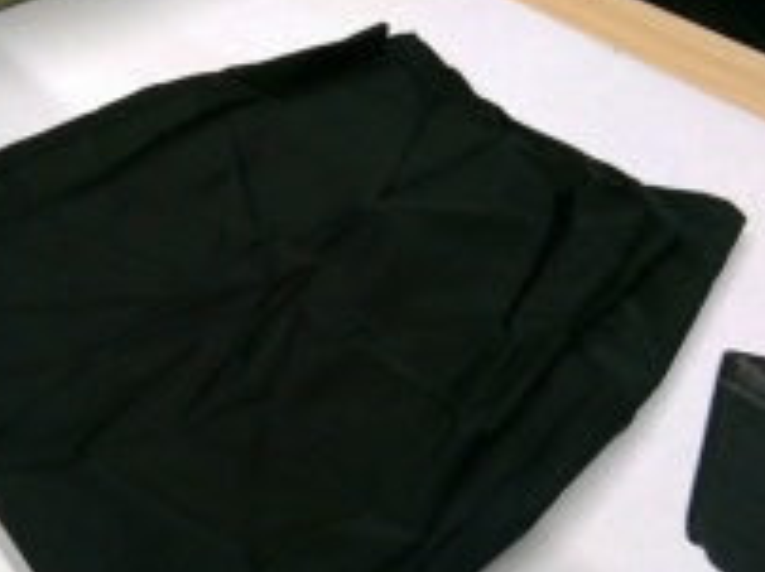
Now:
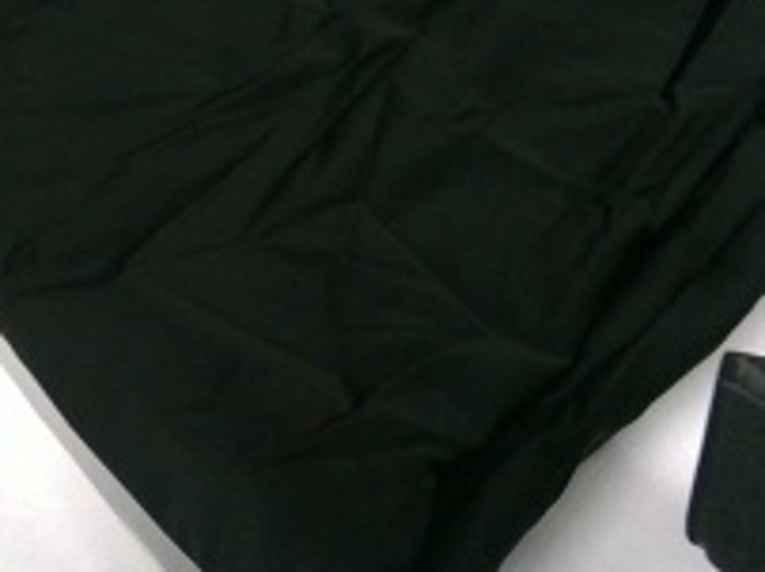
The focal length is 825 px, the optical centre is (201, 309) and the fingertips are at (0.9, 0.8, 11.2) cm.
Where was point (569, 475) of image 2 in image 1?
out of view
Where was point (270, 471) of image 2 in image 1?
out of view
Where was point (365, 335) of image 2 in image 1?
[266, 514]
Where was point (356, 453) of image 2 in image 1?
out of view
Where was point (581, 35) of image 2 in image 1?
[445, 270]
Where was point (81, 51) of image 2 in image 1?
[58, 258]
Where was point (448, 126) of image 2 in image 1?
[341, 341]
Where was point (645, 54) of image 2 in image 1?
[493, 288]
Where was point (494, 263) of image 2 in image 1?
[369, 456]
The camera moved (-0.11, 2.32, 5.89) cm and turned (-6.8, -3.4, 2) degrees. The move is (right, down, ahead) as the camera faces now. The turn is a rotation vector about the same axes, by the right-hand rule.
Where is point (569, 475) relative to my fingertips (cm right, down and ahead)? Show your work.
Match in image 1: out of view, so can't triangulate
Depth ≈ 15.8 cm
Right of the camera = (x - centre x) · depth / focal length = (569 - 201) · 15.8 / 825 = 7.0 cm
Down from the camera = (y - centre y) · depth / focal length = (475 - 309) · 15.8 / 825 = 3.2 cm
From the fingertips = (right, down, depth) - fingertips = (7.0, 3.2, 15.8) - (0.9, 0.8, 11.2) = (6.1, 2.4, 4.6) cm
Would closing now pinch that exact spot? no
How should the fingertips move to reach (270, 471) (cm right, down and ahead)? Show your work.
Match in image 1: out of view, so can't triangulate
Depth ≈ 15.8 cm
Right of the camera = (x - centre x) · depth / focal length = (270 - 201) · 15.8 / 825 = 1.3 cm
Down from the camera = (y - centre y) · depth / focal length = (471 - 309) · 15.8 / 825 = 3.1 cm
From the fingertips = (right, down, depth) - fingertips = (1.3, 3.1, 15.8) - (0.9, 0.8, 11.2) = (0.4, 2.3, 4.6) cm
Would closing now pinch that exact spot? no
